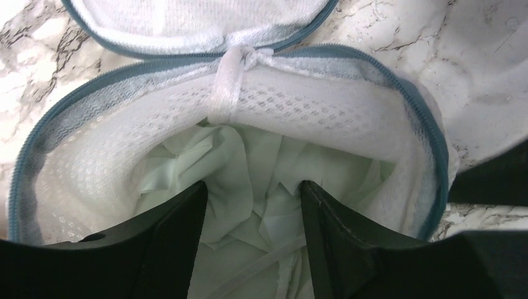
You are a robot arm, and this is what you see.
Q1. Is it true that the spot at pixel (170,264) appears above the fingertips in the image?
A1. no

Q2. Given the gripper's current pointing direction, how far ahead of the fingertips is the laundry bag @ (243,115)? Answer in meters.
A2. 0.016

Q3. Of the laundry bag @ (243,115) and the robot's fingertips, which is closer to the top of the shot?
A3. the laundry bag @ (243,115)

